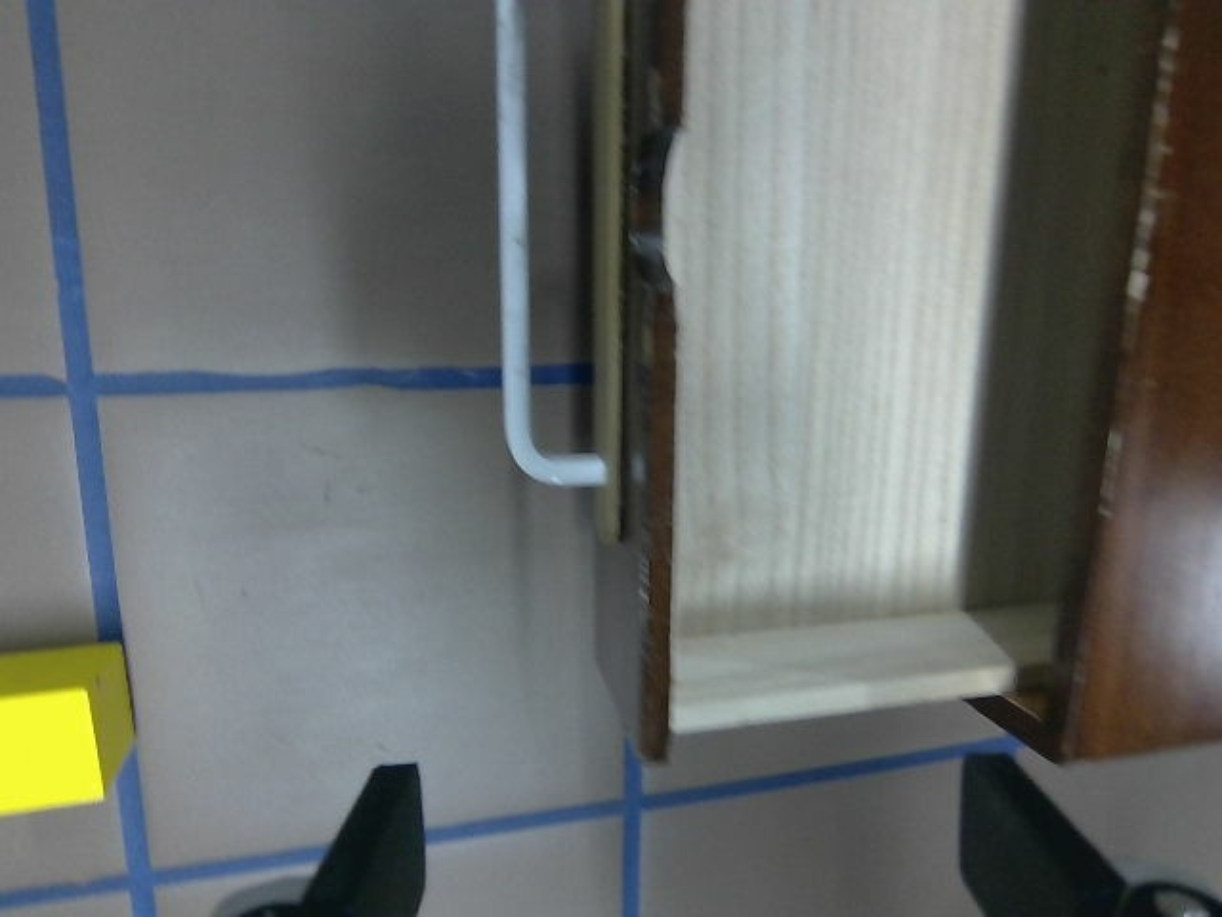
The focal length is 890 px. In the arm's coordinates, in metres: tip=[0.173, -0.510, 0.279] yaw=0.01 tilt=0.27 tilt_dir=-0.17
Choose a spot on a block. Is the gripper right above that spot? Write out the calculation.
Block: at (65, 698)
Spot straight below the gripper: (491, 494)
Offset right in the picture ≈ -0.176 m
Offset up in the picture ≈ -0.058 m
Picture right, in the arm's axes = (cos(yaw), sin(yaw)) = (cos(0.01), sin(0.01)) = (1.000, 0.010)
Picture up, in the arm's axes = (-sin(yaw), cos(yaw)) = (-0.010, 1.000)
Move = offset right × picture right + offset up × picture up = -0.176 × (1.000, 0.010) + (-0.058) × (-0.010, 1.000) = (-0.175, -0.060) m
Target = tip + move = (0.173, -0.510) + (-0.175, -0.060) = (-0.002, -0.570) m
Distance to move = √((-0.175)² + (-0.060)²) = 0.185 m
Lined up (within 0.02 m)? 0.185 ≥ 0.02, so no
